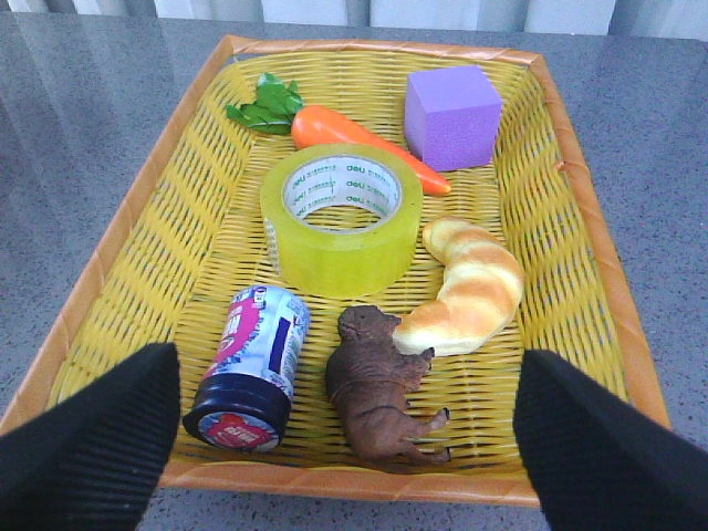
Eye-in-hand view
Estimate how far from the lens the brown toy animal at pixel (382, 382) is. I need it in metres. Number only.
0.289
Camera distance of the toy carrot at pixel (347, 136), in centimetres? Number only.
43.5
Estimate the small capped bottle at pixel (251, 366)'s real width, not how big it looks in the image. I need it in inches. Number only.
1.7
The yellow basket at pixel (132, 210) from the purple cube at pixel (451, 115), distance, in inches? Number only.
9.4
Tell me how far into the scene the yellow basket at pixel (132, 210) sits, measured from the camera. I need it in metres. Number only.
0.323
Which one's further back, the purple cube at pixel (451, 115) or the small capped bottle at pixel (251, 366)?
purple cube
